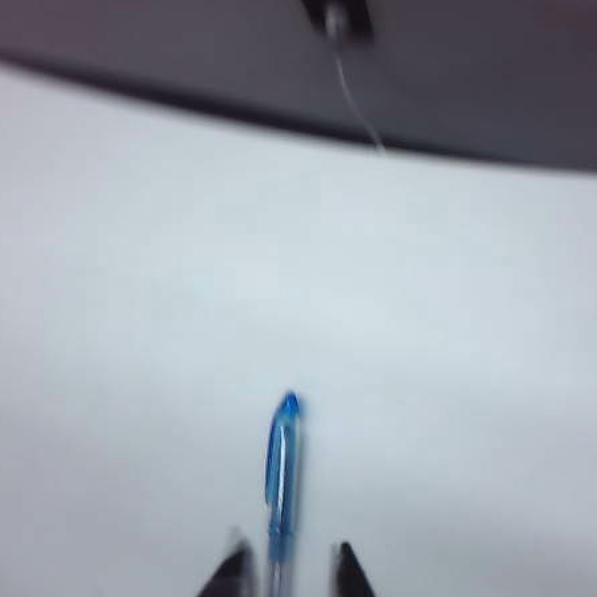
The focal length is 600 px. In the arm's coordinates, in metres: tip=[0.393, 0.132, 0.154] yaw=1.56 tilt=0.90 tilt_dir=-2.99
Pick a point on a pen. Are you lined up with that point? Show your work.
Pen: pixel (281, 459)
Going straight down, the gripper lands at: (421, 540)
Gap right in the image ~ -0.068 m
Gap up in the image ~ 0.035 m
Image right, in the arm's axes = (cos(yaw), sin(yaw)) = (cos(1.56), sin(1.56)) = (0.011, 1.000)
Image up, in the arm's axes = (-sin(yaw), cos(yaw)) = (-1.000, 0.011)
Move = gap right * image right + gap up * image up = -0.068 * (0.011, 1.000) + 0.035 * (-1.000, 0.011) = (-0.036, -0.068) m
New position = tip + move = (0.393, 0.132) + (-0.036, -0.068) = (0.357, 0.064) m
Distance to move = sqrt((-0.036)**2 + (-0.068)**2) = 0.077 m
Lined up (within 0.02 m)? 0.077 >= 0.02, so no
